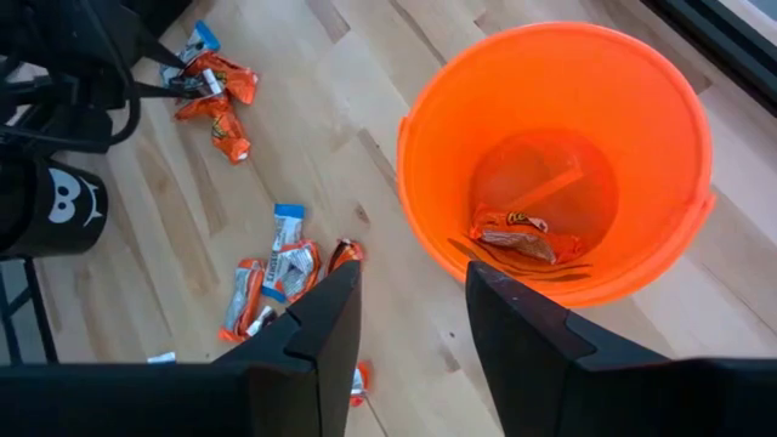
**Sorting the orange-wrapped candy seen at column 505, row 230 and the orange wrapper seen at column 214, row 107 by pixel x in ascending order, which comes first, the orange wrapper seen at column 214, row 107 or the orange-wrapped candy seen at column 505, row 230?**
The orange wrapper.

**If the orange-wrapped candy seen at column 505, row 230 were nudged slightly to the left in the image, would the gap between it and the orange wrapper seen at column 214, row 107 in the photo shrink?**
Yes.

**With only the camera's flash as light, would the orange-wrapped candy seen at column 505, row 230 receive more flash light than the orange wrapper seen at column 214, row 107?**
Yes.

